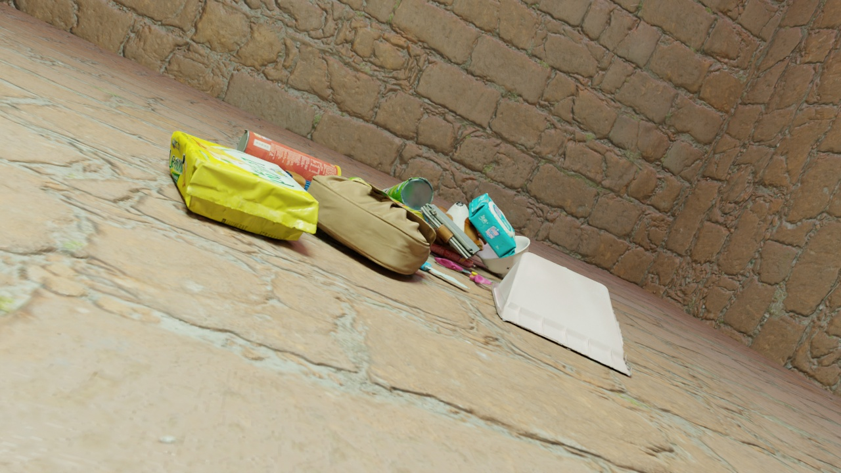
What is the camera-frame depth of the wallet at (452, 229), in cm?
115.5
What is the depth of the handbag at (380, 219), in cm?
89.1
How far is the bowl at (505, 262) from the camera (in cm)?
131.1
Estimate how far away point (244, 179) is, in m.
0.748
